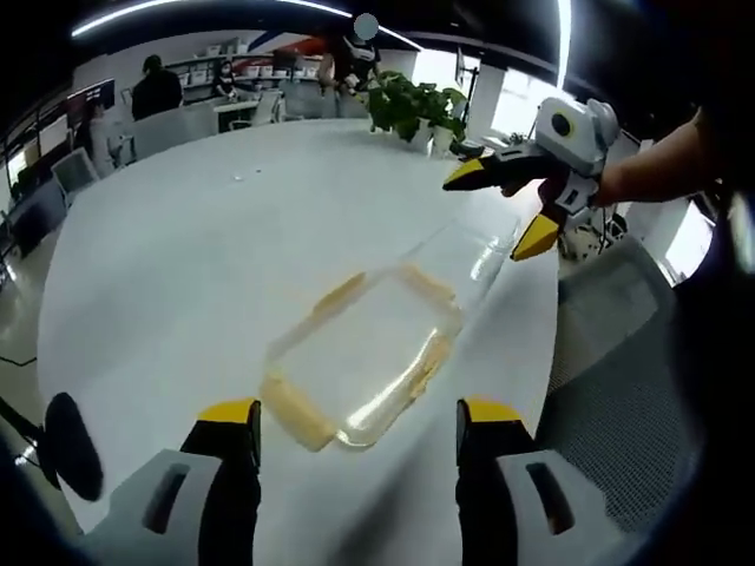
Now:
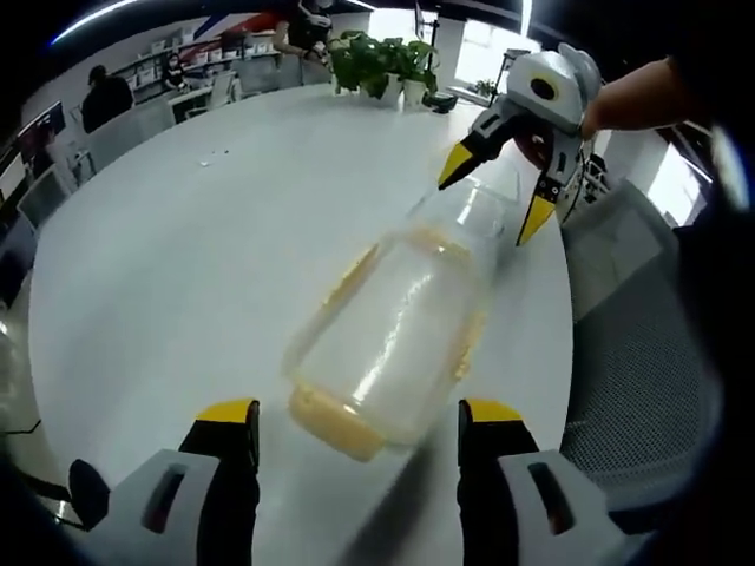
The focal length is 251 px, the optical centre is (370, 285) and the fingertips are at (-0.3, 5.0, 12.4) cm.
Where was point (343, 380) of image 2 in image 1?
[314, 381]
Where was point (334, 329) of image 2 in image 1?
[312, 339]
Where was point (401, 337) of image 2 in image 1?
[372, 355]
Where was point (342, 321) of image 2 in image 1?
[320, 334]
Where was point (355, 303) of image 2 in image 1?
[335, 322]
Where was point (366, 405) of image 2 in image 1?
[328, 405]
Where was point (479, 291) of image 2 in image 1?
[454, 328]
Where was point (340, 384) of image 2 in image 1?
[310, 384]
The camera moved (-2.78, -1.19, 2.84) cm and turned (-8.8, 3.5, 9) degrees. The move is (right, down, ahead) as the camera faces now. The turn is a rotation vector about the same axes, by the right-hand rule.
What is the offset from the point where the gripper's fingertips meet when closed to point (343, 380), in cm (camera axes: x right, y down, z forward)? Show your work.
In image 1: (314, 381)
Lens distortion: small
Without the rotation = (314, 381) rotated by (8.8, -3.5, -9) degrees = (313, 348)
Shift in y = 348 - 380 = -32 px
Pixels from centre = 348 - 285 = 63 px
Depth = (focal length * move down - pixels from centre * move ahead) / shift = (251 * (-1.19) - 63 * 2.84) / (-32) = (-298.69 - 178.92) / (-32) = -477.61 / (-32) = 14.9 cm
Right of the camera: about -1.7 cm
Down from the camera: about 5.9 cm
From the fingertips = (right, down, depth) - fingertips = (-1.7, 5.9, 14.9) - (-0.3, 5.0, 12.4) = (-1.4, 0.9, 2.5) cm
Between the fingers? no
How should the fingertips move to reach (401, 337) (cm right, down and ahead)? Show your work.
In image 1: (372, 355)
Lens distortion: small
Without the rotation = (372, 355) rotated by (8.8, -3.5, -9) degrees = (364, 315)
Shift in x = 364 - 401 = -37 px
Pixels from centre = 364 - 370 = -6 px
Depth = (focal length * move right - pixels from centre * move ahead) / shift = (251 * (-2.78) - (-6) * 2.84) / (-37) = (-697.78 - (-17.04)) / (-37) = -680.74 / (-37) = 18.4 cm
Right of the camera = (x - centre x) * depth / focal length = (401 - 370) * 18.4 / 251 = 2.3 cm
Down from the camera = (y - centre y) * depth / focal length = (337 - 285) * 18.4 / 251 = 3.8 cm
From the fingertips = (right, down, depth) - fingertips = (2.3, 3.8, 18.4) - (-0.3, 5.0, 12.4) = (2.6, -1.2, 6.0) cm
Between the fingers? no
